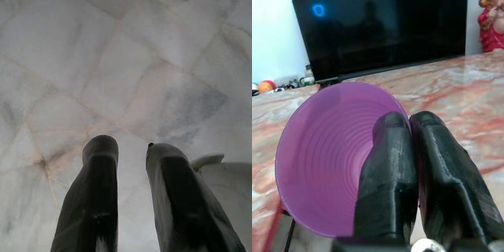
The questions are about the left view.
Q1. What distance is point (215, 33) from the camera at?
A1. Roughly 673 mm from the viewpoint.

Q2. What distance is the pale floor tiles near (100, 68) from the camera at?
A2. Roughly 667 mm from the viewpoint.

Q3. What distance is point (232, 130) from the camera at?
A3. Roughly 648 mm from the viewpoint.

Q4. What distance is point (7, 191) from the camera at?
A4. Roughly 643 mm from the viewpoint.

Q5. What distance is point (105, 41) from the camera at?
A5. Roughly 674 mm from the viewpoint.

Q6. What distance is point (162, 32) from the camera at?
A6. Roughly 673 mm from the viewpoint.

